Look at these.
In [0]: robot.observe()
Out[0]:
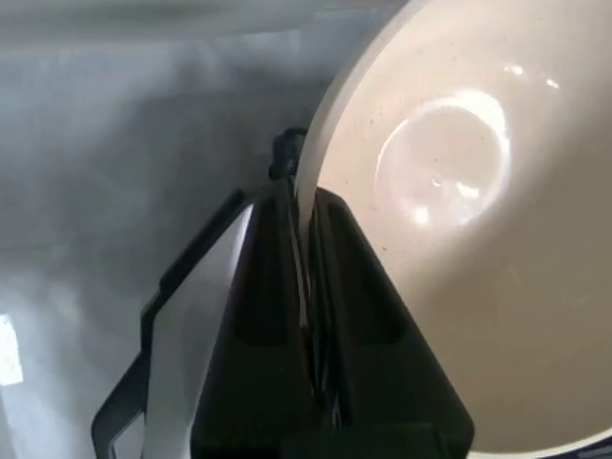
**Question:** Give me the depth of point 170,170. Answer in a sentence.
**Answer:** Point 170,170 sits about 62.3 centimetres away.

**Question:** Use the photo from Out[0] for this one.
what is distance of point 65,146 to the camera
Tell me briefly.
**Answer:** Close to 58.5 centimetres.

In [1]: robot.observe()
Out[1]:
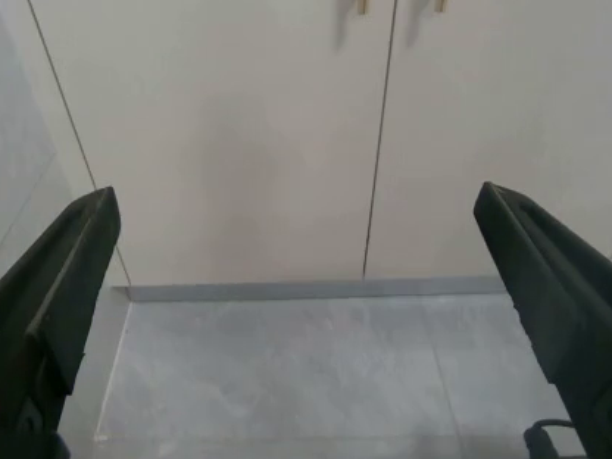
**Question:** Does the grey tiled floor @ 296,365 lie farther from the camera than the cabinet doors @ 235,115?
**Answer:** yes

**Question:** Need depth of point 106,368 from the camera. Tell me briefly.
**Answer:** Approximately 80.1 centimetres.

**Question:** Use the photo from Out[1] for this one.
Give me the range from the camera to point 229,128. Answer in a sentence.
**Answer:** Point 229,128 sits about 62.5 centimetres away.

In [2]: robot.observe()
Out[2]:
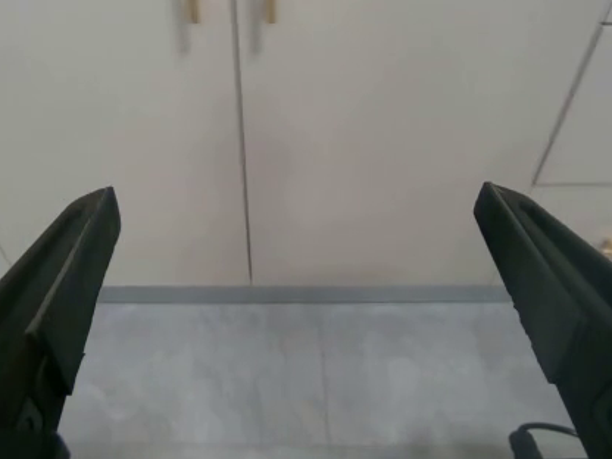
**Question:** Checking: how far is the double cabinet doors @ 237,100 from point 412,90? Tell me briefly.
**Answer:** About 21.8 centimetres.

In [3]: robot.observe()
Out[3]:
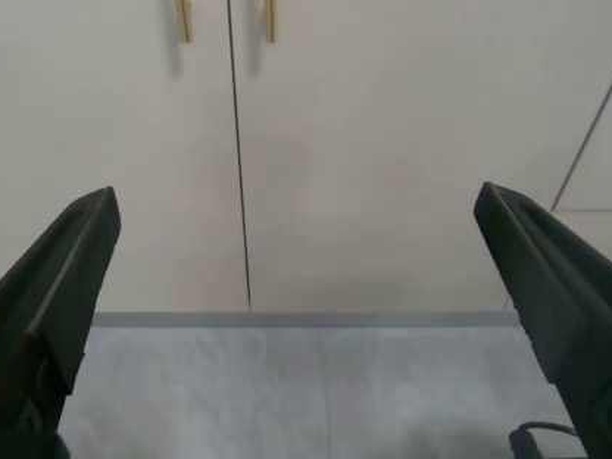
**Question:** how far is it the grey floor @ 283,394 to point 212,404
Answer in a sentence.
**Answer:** That's roughly 11.7 centimetres.

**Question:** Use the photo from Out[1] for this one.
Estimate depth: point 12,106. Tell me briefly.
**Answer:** Maybe 51.0 centimetres.

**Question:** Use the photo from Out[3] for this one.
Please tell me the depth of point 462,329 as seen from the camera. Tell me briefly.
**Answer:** Depth: 90.6 centimetres.

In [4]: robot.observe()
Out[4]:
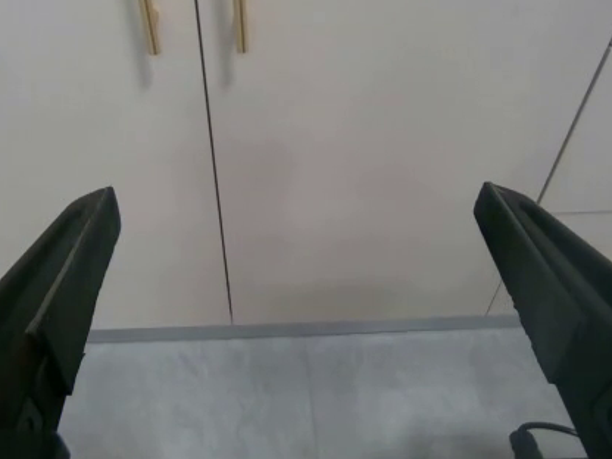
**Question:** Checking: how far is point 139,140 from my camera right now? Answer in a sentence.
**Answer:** It's about 51.2 centimetres away.

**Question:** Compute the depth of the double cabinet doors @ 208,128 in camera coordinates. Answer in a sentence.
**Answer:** That's 51.4 centimetres.

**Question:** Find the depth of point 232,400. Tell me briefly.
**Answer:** Somewhere near 78.0 centimetres.

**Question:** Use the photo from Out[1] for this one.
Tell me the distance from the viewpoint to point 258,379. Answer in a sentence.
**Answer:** I'd estimate 81.9 centimetres.

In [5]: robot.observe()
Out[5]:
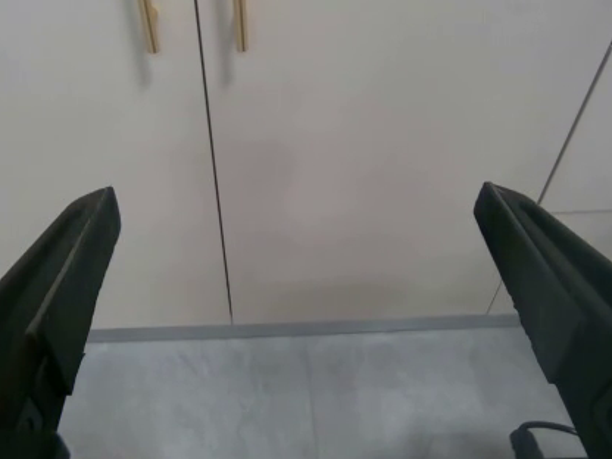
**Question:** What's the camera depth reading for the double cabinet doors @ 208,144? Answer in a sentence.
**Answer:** The camera is 52.5 centimetres from the double cabinet doors @ 208,144.

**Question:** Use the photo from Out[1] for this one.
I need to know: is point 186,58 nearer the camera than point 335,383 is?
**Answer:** yes

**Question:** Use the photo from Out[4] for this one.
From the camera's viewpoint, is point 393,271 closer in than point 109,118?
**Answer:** no

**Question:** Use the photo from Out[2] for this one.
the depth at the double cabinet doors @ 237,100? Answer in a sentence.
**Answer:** I'd estimate 59.0 centimetres.

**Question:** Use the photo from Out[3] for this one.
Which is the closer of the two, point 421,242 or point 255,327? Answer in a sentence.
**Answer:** That's point 421,242.

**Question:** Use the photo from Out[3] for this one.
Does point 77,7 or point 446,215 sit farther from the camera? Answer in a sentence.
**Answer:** That would be point 446,215.

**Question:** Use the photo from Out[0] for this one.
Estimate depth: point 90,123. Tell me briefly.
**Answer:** Around 58.6 centimetres.

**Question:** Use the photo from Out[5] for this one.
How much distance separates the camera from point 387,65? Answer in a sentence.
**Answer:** The camera is 48.9 centimetres from point 387,65.

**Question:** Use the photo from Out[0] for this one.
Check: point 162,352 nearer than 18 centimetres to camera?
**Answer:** no

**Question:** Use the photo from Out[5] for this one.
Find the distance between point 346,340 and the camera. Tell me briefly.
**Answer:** Close to 87.2 centimetres.

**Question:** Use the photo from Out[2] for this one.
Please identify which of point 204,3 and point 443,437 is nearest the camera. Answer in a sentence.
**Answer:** Point 204,3 is the nearer one.

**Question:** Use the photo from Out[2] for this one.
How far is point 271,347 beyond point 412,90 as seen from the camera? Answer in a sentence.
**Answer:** Point 271,347 sits 25.6 centimetres further back.

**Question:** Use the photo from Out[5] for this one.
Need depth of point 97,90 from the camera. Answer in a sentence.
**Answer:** Its depth is about 46.6 centimetres.

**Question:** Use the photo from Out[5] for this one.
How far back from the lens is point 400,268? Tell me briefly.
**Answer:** About 72.0 centimetres.

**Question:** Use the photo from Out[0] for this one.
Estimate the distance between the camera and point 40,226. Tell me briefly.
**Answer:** Maybe 60.0 centimetres.

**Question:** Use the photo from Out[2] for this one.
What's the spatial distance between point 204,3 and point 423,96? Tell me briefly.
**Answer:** About 28.6 centimetres, straight-line.

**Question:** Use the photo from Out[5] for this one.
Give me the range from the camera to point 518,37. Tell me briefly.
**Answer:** About 48.8 centimetres from the camera.

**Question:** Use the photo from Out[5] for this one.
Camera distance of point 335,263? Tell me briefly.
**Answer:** Roughly 69.4 centimetres from the viewpoint.

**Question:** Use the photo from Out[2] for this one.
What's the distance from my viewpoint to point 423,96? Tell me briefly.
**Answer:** 61.2 centimetres.

